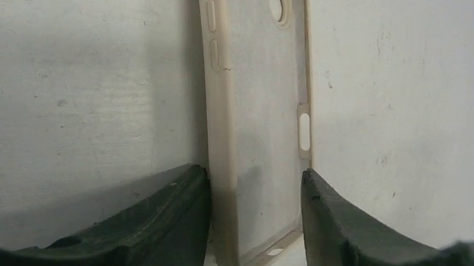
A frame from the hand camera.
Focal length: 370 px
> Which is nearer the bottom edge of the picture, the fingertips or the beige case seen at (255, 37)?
the fingertips
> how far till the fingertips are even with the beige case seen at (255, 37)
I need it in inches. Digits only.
1.9
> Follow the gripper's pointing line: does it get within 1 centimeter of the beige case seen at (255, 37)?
no
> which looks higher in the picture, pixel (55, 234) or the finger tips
the finger tips
